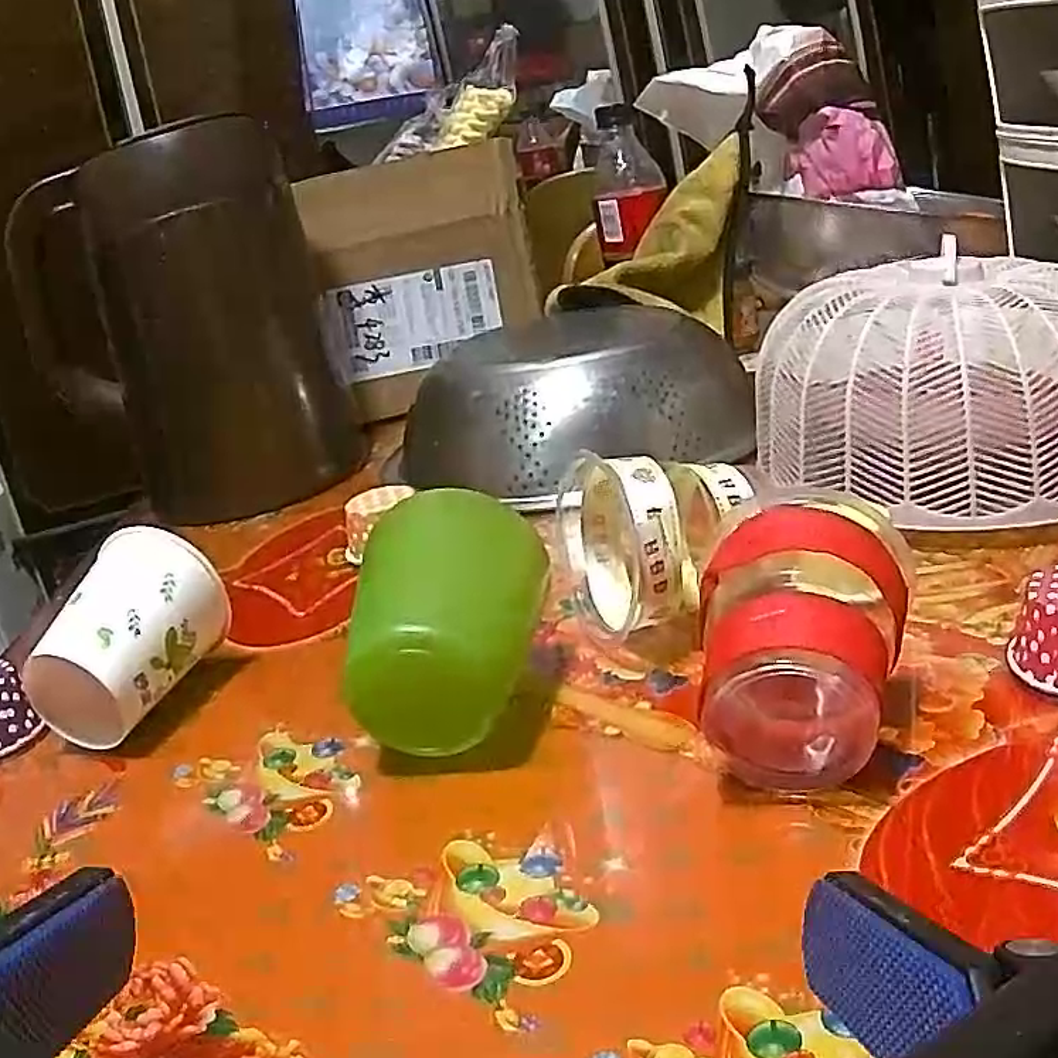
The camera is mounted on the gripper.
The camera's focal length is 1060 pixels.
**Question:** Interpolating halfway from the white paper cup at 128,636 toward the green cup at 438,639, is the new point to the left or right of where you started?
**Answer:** Right.

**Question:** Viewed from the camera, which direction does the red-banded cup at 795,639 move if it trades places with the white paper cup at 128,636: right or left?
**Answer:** Left.

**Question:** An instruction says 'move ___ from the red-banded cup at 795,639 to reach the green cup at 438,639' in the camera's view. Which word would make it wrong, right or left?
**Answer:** Right.

